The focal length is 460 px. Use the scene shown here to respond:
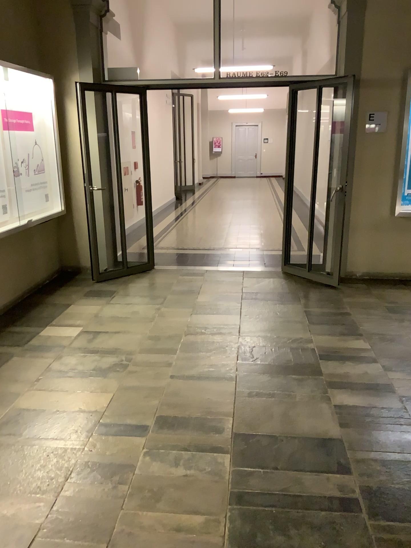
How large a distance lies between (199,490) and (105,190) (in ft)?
11.9

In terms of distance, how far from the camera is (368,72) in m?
4.82

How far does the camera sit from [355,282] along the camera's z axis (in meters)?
4.99

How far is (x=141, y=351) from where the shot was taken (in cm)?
345

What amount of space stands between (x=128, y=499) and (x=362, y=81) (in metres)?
4.60

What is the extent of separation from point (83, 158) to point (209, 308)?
209cm

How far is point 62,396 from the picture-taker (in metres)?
2.84

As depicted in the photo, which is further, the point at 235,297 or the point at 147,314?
the point at 235,297

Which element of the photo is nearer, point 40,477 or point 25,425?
point 40,477

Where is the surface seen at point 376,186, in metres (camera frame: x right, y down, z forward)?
(1.86, -0.89, 4.93)

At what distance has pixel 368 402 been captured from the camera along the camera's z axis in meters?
2.73

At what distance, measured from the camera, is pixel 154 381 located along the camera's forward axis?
3.02 metres

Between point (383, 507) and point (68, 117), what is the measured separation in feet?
14.6

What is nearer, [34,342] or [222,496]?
[222,496]

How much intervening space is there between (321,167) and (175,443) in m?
3.38

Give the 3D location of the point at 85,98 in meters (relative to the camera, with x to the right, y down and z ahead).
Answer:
(-1.23, -1.75, 4.69)

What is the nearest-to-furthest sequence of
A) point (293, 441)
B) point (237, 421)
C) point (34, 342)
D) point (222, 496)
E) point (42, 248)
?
point (222, 496)
point (293, 441)
point (237, 421)
point (34, 342)
point (42, 248)

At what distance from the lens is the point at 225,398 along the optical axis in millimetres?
2805

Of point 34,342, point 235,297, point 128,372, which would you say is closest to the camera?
point 128,372

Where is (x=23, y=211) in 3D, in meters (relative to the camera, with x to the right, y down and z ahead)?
(-1.80, -0.56, 4.52)

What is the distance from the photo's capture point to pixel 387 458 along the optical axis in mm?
2248

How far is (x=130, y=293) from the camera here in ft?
15.3

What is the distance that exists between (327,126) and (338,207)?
2.71 feet
